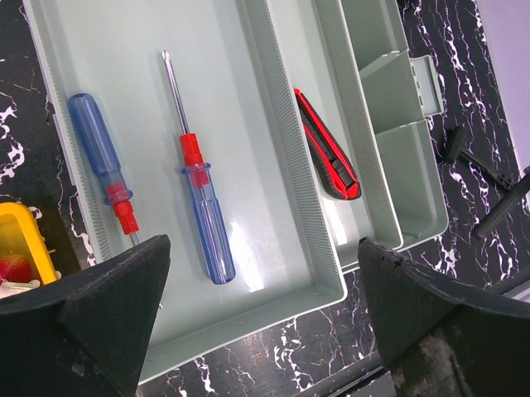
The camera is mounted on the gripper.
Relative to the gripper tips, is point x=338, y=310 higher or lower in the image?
Lower.
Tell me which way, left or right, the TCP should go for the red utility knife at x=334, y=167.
Right.
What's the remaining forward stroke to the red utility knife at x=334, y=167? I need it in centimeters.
18.2 cm.
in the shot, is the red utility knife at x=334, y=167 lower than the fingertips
No.
